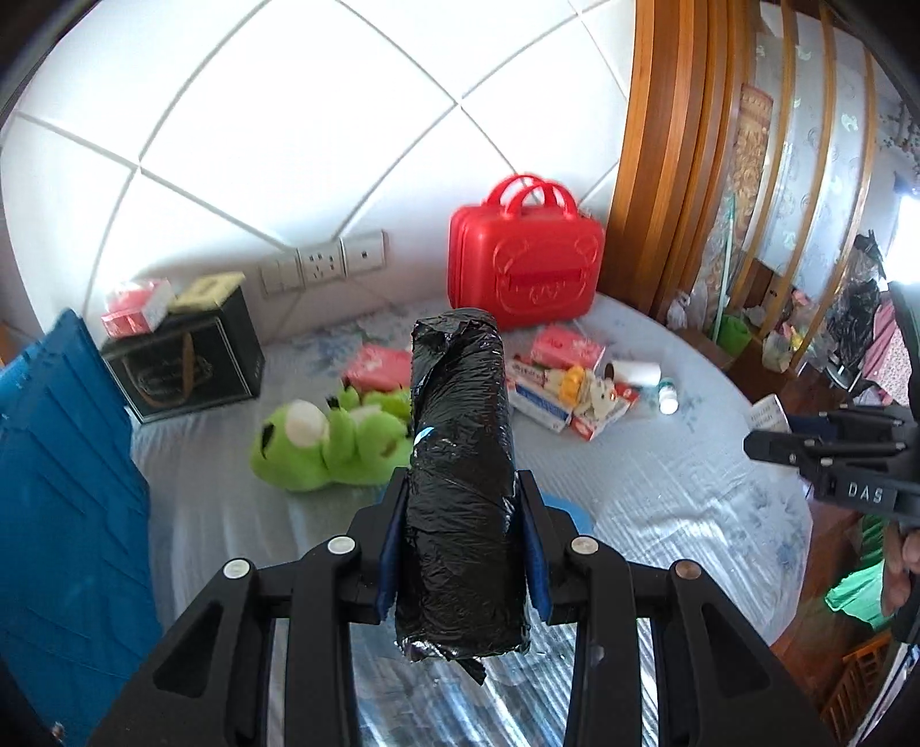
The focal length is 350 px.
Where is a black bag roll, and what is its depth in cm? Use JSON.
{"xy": [461, 556], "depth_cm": 8.8}
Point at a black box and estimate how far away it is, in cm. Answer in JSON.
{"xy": [199, 361], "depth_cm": 44.6}
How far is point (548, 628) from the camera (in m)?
0.32
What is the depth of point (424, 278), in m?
0.75
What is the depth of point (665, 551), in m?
0.37
